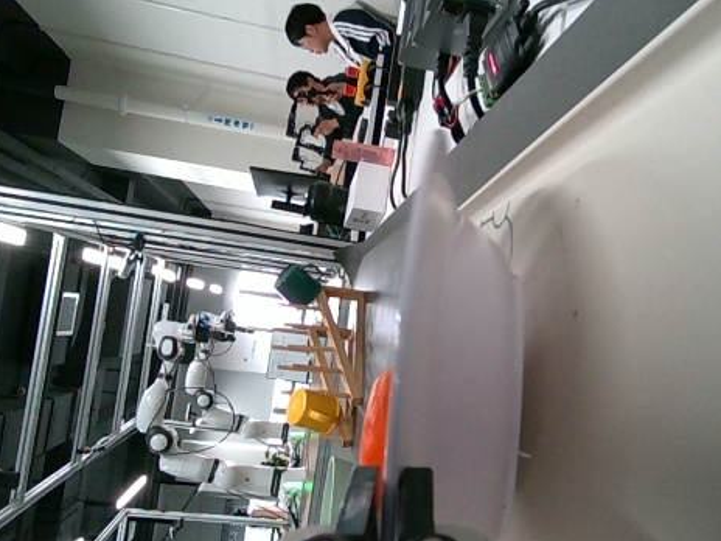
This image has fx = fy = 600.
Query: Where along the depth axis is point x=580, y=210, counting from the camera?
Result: approximately 24.3 cm
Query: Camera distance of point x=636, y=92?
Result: approximately 20.5 cm
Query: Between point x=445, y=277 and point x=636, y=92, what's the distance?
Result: approximately 9.8 cm
